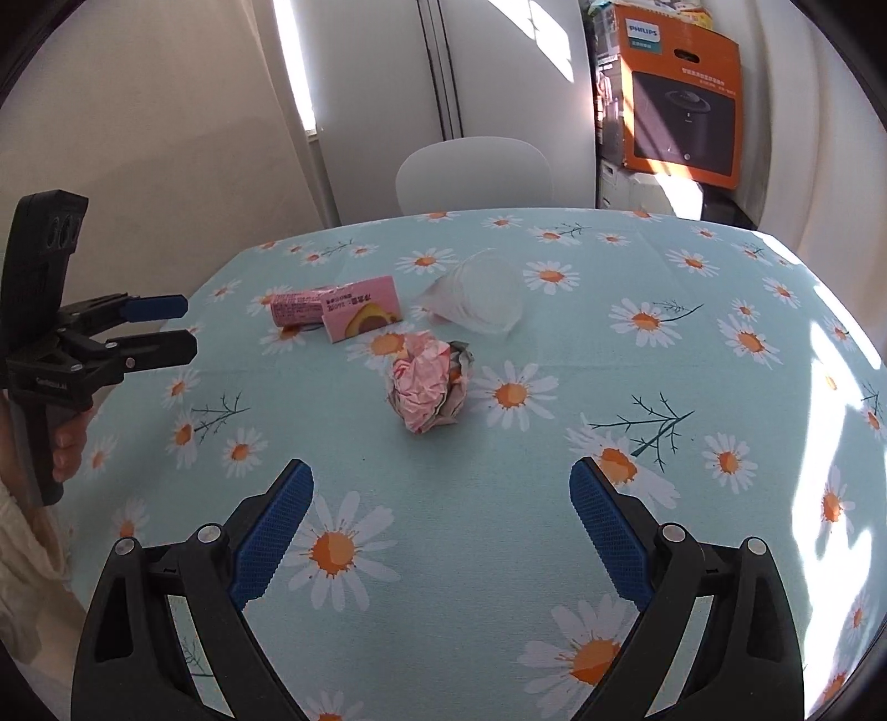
Operator: What does the crumpled pink wrapper ball at (427, 389) measure across?
(A) 20 millimeters (B) 39 millimeters (C) 10 millimeters (D) 5 millimeters
Robot: (B)
Operator: In the actual world, the white chair at (474, 172) is how far from the crumpled pink wrapper ball at (427, 389)?
(A) 369 millimeters (B) 765 millimeters (C) 86 millimeters (D) 178 millimeters
Robot: (B)
Operator: In terms of depth, which comes first from the camera: the pink roll-shaped packet at (294, 305) or the crumpled pink wrapper ball at (427, 389)?
(A) the crumpled pink wrapper ball (B) the pink roll-shaped packet
Robot: (A)
Operator: The white chair at (474, 172) and the pink carton at (362, 316): which of them is farther from the lens?
(A) the white chair (B) the pink carton
Robot: (A)
